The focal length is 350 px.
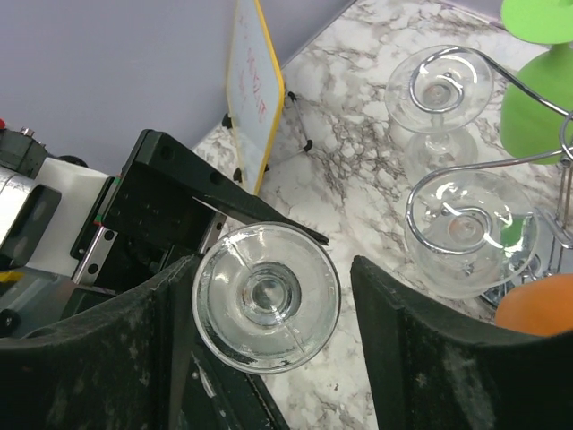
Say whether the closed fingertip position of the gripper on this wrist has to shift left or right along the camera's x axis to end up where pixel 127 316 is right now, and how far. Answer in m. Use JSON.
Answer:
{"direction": "left", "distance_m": 0.033}

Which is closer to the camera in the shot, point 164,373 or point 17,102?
point 164,373

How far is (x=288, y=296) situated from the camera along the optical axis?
13.1 cm

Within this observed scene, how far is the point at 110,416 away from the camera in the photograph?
7.2 cm

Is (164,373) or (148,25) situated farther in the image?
(148,25)

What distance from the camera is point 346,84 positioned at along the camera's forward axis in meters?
0.712

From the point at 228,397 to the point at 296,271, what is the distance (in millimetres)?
521

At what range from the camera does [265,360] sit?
12.5 centimetres

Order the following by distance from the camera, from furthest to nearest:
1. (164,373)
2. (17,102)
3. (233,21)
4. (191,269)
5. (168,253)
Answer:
(233,21), (17,102), (168,253), (191,269), (164,373)

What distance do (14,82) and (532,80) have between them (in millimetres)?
736

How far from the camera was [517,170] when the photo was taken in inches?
20.51

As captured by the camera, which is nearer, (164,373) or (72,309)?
(164,373)

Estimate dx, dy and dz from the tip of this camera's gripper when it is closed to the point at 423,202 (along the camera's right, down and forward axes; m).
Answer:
(0.088, -0.029, 0.066)

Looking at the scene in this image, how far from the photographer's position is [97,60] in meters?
0.632

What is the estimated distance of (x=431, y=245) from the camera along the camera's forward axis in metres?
0.206

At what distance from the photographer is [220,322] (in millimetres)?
129

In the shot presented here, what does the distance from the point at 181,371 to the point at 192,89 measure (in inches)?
29.88

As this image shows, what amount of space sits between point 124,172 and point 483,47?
2.205 feet

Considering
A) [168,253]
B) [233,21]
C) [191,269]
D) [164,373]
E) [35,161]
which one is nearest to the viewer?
[164,373]

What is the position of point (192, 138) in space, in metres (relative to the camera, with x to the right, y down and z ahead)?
(-0.235, -0.193, 0.856)

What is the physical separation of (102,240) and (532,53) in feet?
2.304

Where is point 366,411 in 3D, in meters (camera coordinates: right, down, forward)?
(0.108, 0.269, 0.483)

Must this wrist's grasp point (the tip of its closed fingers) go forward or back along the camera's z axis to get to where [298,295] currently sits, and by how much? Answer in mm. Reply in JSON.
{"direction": "back", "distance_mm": 18}

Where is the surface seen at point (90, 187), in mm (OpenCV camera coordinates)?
(-109, -16, 191)

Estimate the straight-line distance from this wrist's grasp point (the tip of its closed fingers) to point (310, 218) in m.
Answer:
0.484

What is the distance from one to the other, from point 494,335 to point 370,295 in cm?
4.3

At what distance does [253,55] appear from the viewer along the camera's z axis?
1.806 feet
